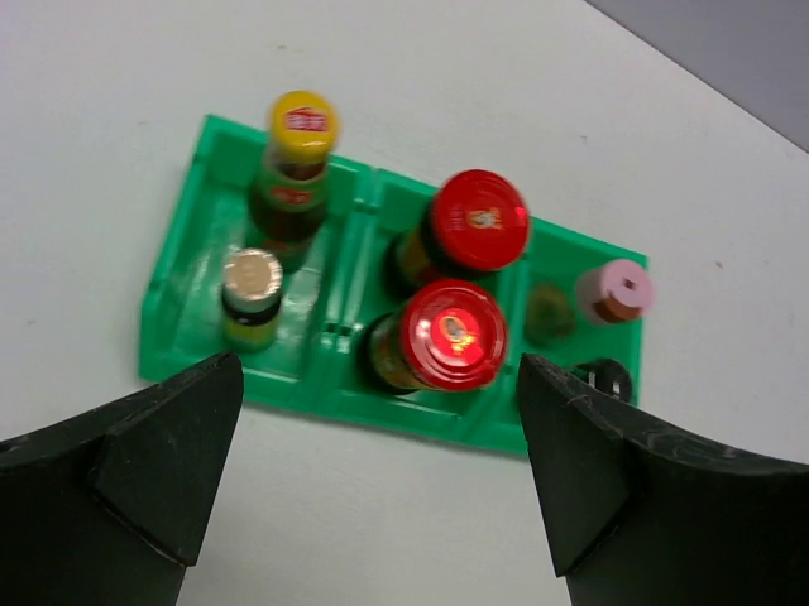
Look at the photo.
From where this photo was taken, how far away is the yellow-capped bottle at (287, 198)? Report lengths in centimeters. 27.0cm
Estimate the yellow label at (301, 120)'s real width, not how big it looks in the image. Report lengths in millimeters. 33mm
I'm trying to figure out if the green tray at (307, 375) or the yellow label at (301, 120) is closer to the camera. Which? the yellow label
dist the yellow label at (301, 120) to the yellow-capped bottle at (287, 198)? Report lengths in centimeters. 5.3cm
